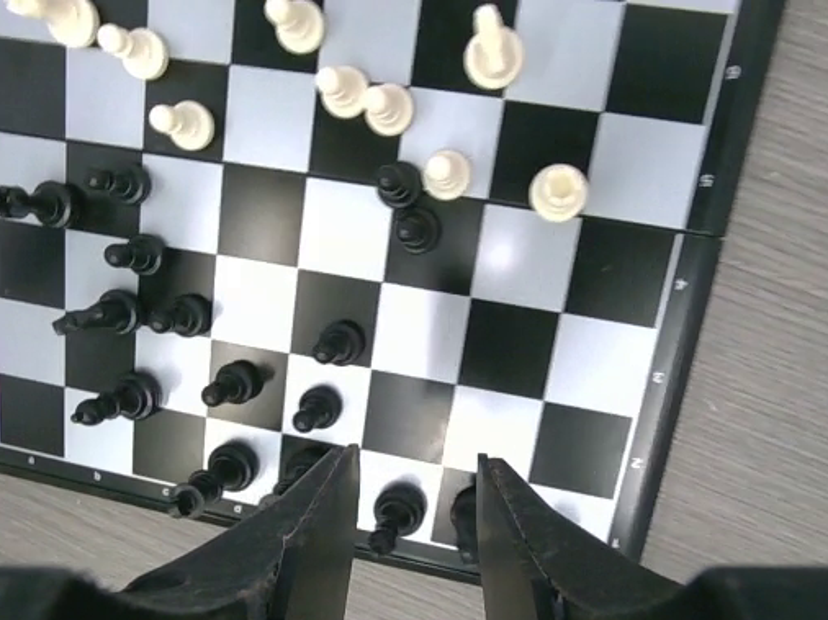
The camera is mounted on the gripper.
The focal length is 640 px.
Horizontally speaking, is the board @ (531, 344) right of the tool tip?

Yes

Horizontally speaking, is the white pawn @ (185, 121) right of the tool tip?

No

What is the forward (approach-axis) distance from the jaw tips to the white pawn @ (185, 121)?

12.6 cm

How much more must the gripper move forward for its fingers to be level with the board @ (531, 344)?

7.3 cm

